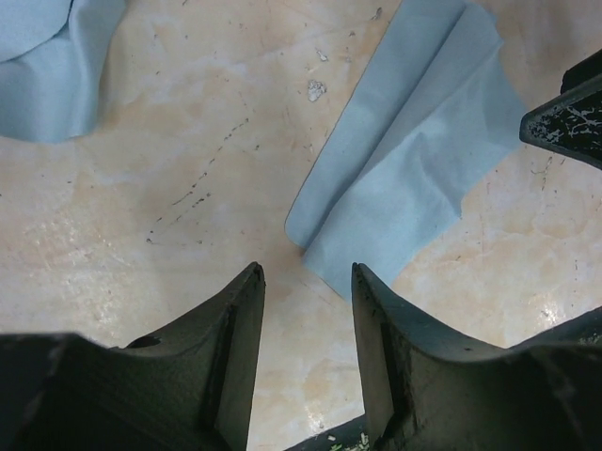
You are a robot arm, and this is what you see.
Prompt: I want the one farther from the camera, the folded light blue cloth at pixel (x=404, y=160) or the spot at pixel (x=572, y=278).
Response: spot at pixel (x=572, y=278)

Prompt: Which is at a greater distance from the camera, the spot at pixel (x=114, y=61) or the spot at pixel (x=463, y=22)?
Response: spot at pixel (x=463, y=22)

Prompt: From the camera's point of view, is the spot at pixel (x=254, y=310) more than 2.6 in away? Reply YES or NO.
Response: YES.

